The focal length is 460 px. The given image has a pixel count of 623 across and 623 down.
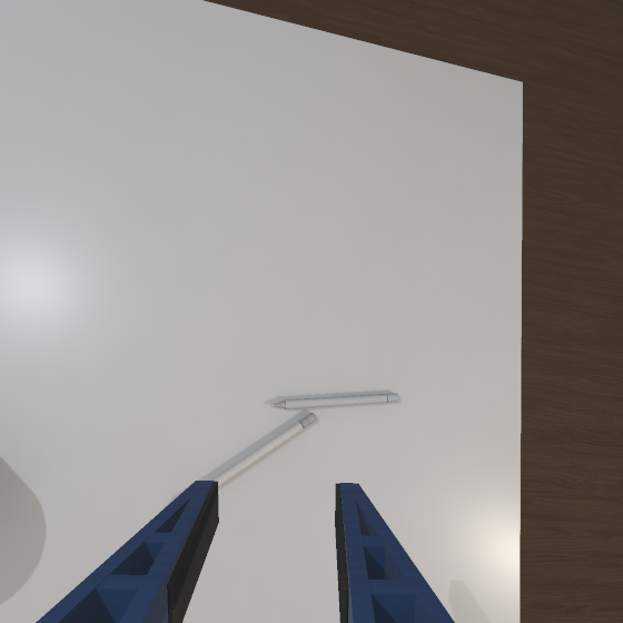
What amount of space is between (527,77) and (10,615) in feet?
5.521

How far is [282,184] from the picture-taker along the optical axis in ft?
1.290

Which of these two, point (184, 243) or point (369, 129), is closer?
point (184, 243)

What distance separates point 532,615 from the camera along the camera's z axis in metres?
1.119

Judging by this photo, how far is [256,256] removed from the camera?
0.377 m

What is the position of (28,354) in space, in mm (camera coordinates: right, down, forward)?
(-204, 31, 329)

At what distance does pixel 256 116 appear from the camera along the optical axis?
399 mm

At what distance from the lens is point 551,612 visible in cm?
113.1

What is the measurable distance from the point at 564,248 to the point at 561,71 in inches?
23.15

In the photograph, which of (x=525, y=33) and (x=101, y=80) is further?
(x=525, y=33)

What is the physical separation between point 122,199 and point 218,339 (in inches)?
5.32

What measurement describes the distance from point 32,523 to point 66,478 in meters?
0.034

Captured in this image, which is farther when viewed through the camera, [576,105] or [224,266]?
[576,105]

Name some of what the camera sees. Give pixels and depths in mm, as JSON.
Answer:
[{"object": "pen", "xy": [264, 450], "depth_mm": 345}]

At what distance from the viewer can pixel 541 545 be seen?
1.155 metres

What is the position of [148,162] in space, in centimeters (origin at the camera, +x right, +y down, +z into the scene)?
(-13.3, -12.1, 37.2)

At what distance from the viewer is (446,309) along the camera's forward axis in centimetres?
40.5

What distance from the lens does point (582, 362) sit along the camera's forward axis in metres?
1.274
